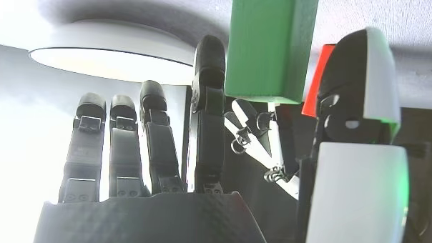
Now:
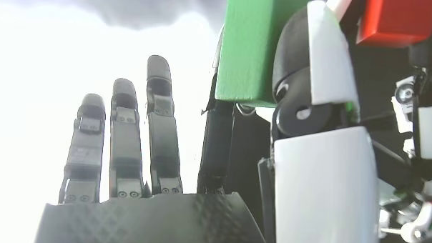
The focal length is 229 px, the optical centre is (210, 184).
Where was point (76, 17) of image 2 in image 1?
[54, 115]
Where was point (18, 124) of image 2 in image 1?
[6, 194]
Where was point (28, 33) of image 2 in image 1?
[19, 129]
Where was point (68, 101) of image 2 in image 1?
[47, 174]
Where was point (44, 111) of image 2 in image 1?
[28, 183]
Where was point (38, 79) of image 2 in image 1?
[24, 160]
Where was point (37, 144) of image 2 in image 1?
[21, 209]
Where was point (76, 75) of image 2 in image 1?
[54, 155]
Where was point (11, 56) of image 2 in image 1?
[5, 145]
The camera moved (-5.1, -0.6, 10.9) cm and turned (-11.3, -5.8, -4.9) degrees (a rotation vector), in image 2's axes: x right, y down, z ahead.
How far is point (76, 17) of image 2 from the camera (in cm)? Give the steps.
In image 1: (54, 115)
Lens distortion: too large to triangulate
Depth by eye: about 28.6 cm
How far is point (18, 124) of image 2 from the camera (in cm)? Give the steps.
In image 1: (6, 194)
Lens distortion: too large to triangulate
Depth by eye: about 29.5 cm
